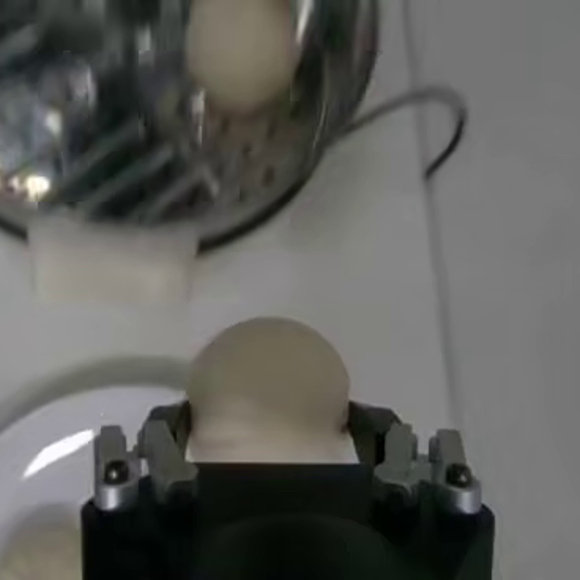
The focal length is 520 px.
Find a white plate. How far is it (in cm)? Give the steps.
Pixel: (27, 476)
Opposite edges: (5, 431), (57, 506)
Span in the image = √((57 - 5)² + (506 - 431)²) = 91 px
Real span ≈ 7.7 cm
Depth = focal length × real span / span in the image = 520 × 7.7 / 91 = 44.0 cm
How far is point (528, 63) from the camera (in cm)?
51.5
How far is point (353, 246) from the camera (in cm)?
54.6
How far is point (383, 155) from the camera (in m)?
0.575
